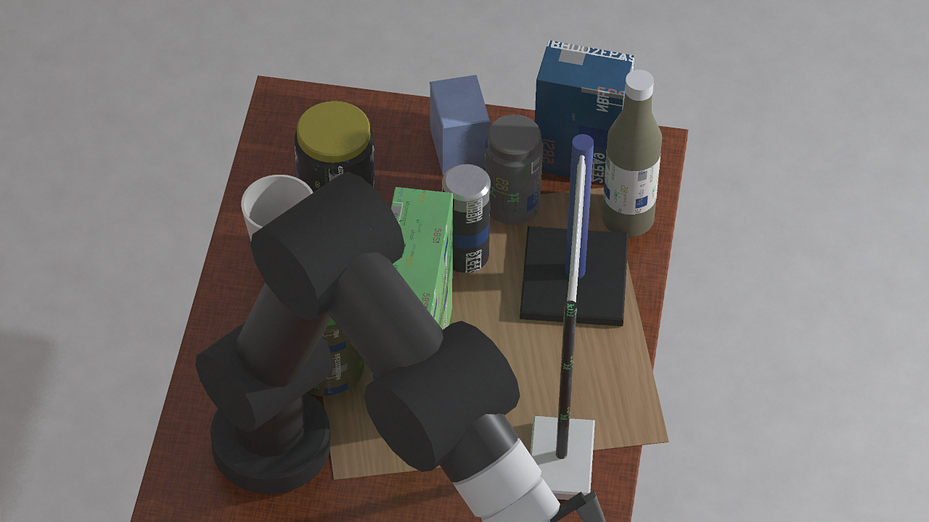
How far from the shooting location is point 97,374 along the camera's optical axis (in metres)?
3.76

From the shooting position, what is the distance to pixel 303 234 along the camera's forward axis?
7.915ft

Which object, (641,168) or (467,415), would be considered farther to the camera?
(641,168)

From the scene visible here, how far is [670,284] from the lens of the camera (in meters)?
3.87

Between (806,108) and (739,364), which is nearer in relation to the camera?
(739,364)

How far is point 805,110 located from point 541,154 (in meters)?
1.18

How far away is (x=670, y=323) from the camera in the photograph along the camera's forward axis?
3.83 metres

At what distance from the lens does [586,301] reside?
2970mm

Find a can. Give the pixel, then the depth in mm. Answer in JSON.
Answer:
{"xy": [469, 216], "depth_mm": 2930}

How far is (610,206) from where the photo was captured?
3.02m

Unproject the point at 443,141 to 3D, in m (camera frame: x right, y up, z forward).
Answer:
(-0.024, 0.137, 3.056)

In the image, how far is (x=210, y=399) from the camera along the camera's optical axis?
2.90m

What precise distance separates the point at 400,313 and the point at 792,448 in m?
1.39

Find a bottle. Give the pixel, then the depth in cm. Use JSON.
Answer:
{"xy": [633, 161], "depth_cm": 294.4}

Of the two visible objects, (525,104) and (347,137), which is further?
(525,104)

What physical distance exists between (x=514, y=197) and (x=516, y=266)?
0.08 m

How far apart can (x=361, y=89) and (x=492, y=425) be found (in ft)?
2.83

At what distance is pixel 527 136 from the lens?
2973mm

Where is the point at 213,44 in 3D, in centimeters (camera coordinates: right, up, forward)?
(-38.8, 33.5, 415.8)
